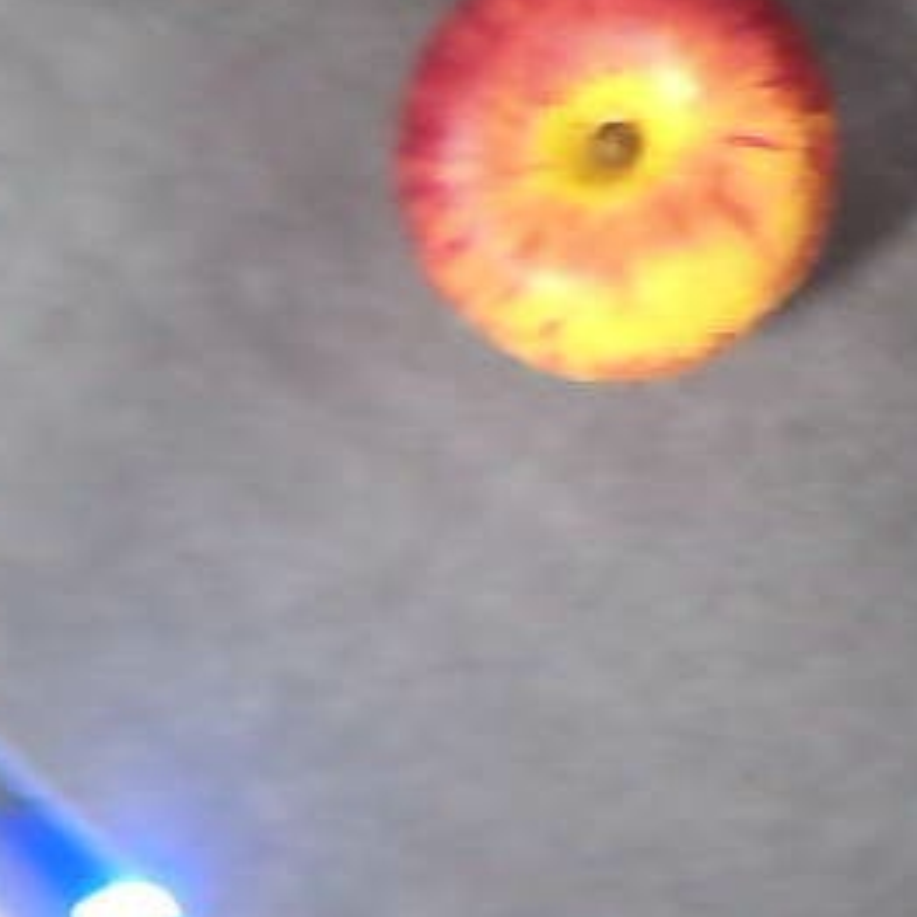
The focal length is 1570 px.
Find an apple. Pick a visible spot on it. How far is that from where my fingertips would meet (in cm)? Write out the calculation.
Where the fingertips would meet: pixel (481, 558), depth ≈ 13.4 cm
Apple: pixel (614, 173), depth ≈ 24.0 cm
Ahead = object depth - fingertip depth = 24.0 - 13.4 = 10.6 cm
Right of the fingertips ≈ 2.0 cm
Down from the fingertips ≈ -3.8 cm
Total distance = √(ahead² + right² + down²) = √(10.6² + 2.0² + (-3.8)²) = 11.4 cm
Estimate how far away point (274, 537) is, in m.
0.319
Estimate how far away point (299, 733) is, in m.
0.315
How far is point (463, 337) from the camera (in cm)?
31.0
